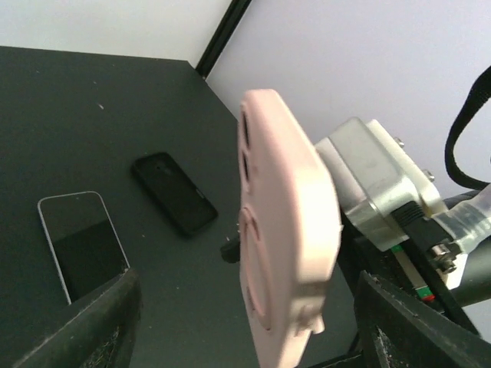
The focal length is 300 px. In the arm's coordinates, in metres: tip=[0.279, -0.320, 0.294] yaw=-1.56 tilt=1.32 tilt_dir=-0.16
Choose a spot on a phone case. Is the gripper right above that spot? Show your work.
Phone case: pixel (277, 206)
Going straight down, the gripper lands at: (248, 290)
Offset right in the image ≈ -0.005 m, ignoring height (the point only appears right of the landing spot because of the viewpoint)
Offset up in the image ≈ 0.016 m
Image right, in the arm's axes = (cos(yaw), sin(yaw)) = (cos(-1.56), sin(-1.56)) = (0.011, -1.000)
Image up, in the arm's axes = (-sin(yaw), cos(yaw)) = (1.000, 0.011)
Move = offset right · image right + offset up · image up = -0.005 · (0.011, -1.000) + 0.016 · (1.000, 0.011) = (0.016, 0.005) m
New position = tip + move = (0.279, -0.320) + (0.016, 0.005) = (0.295, -0.315) m
Distance to move = √(0.016² + 0.005²) = 0.017 m
Lined up (within 0.02 m)? 0.017 < 0.02, so yes
